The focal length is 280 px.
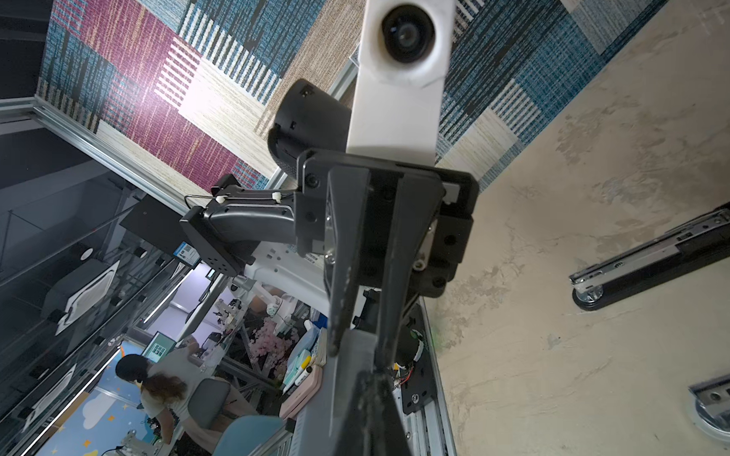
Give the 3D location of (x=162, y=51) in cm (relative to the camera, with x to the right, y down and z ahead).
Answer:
(-43.8, -35.9, 62.1)

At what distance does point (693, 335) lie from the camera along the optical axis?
0.243m

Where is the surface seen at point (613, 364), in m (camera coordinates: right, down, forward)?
(0.249, 0.128, 0.280)

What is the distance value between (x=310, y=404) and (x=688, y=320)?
2.536ft

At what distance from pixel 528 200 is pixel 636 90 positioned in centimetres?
22.1

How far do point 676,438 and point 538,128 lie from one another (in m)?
0.597

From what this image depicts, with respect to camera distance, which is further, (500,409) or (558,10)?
(558,10)

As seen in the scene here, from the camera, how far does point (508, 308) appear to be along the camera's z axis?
41.9 cm

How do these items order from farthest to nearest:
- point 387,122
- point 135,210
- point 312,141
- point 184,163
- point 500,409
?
point 135,210 > point 184,163 > point 500,409 > point 312,141 > point 387,122

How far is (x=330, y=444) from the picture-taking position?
0.591m

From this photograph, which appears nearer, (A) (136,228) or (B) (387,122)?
(B) (387,122)

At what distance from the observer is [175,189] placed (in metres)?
0.765

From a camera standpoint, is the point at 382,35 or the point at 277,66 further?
the point at 277,66

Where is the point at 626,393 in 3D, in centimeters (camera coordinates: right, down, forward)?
(24.4, 14.4, 26.0)

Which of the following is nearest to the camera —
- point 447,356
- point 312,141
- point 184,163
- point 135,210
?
point 312,141

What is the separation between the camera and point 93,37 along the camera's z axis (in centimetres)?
61.7

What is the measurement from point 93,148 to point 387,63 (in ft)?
3.000

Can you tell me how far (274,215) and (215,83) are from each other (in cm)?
49.8

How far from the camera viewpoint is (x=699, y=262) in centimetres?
26.2

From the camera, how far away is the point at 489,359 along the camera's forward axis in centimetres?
40.0

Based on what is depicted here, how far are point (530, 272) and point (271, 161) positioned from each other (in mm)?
609

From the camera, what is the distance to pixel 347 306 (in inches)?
3.63

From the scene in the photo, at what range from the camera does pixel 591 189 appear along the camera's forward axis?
0.409 m
